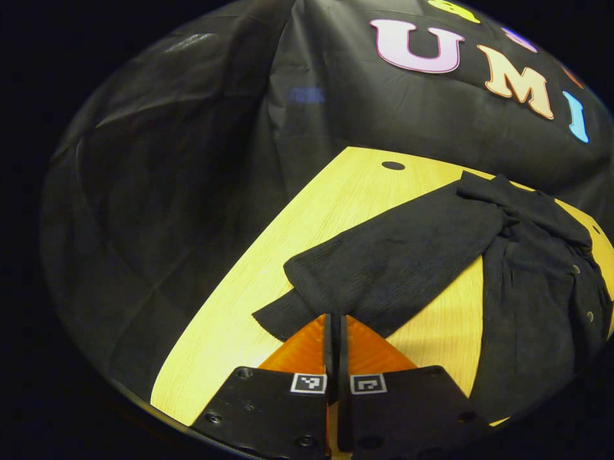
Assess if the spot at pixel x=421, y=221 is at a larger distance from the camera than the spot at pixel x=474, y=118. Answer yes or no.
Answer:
no
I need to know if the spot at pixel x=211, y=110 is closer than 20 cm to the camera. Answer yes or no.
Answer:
no
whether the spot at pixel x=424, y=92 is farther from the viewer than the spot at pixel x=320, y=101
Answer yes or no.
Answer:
no
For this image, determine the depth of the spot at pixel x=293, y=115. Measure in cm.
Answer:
approximately 60.0 cm
